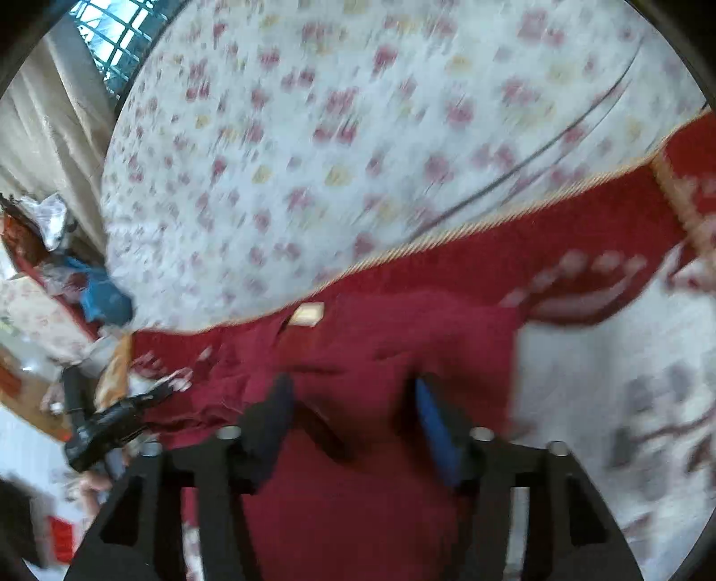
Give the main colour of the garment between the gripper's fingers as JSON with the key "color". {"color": "dark red"}
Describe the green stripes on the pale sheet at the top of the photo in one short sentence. The pale sheet has no green stripes; it has a pattern of small pinkish flowers.
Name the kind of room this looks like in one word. Bedroom
Estimate the real-world distance between the small tan label near (x=307, y=313) and pixel (x=200, y=141). Round it. Say it as you would aloud. twelve inches
Camera-to-small tan label near (x=307, y=313) range? Round it. Say it as you would aloud. eleven inches
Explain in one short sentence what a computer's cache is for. A cache keeps frequently used data close at hand so it can be accessed faster.
